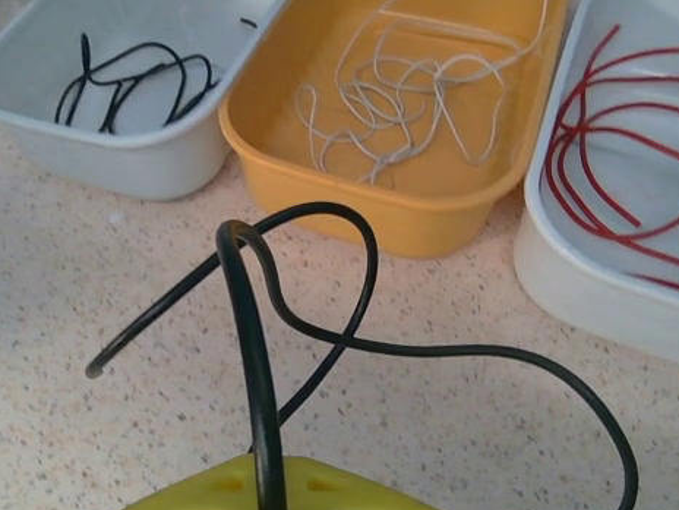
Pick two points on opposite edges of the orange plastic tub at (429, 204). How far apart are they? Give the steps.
True size ~ 16.3 cm
Opposite edges: (265, 34), (539, 127)
Apparent size = sqrt((539 - 265)**2 + (127 - 34)**2) = 289 px
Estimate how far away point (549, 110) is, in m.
0.290
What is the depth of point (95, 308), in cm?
31.8
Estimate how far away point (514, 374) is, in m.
0.283
